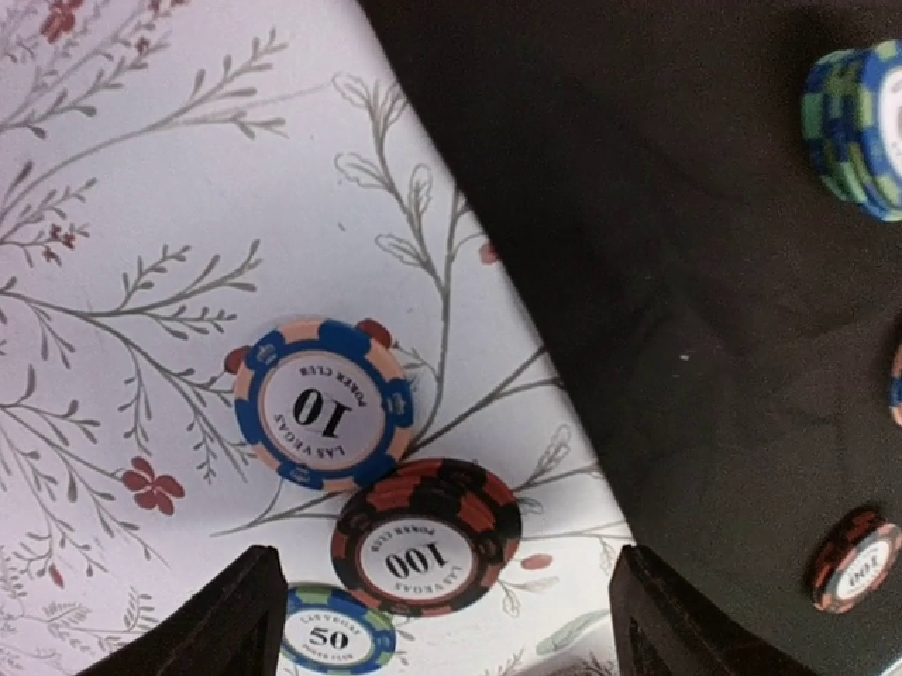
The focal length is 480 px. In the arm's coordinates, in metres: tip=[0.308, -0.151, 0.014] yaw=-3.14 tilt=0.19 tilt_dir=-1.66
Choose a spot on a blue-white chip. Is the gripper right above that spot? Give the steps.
Blue-white chip: at (324, 402)
Spot straight below the gripper: (448, 553)
Error right in the picture ~ -0.026 m
Error up in the picture ~ 0.034 m
Picture right, in the arm's axes = (cos(yaw), sin(yaw)) = (cos(-3.14), sin(-3.14)) = (-1.000, -0.002)
Picture up, in the arm's axes = (-sin(yaw), cos(yaw)) = (0.002, -1.000)
Move = error right * picture right + error up * picture up = -0.026 * (-1.000, -0.002) + 0.034 * (0.002, -1.000) = (0.026, -0.034) m
Goal = tip + move = (0.308, -0.151) + (0.026, -0.034) = (0.334, -0.185) m
Distance to move = sqrt(0.026**2 + (-0.034)**2) = 0.043 m
Lined up (within 0.02 m)? 0.043 >= 0.02, so no
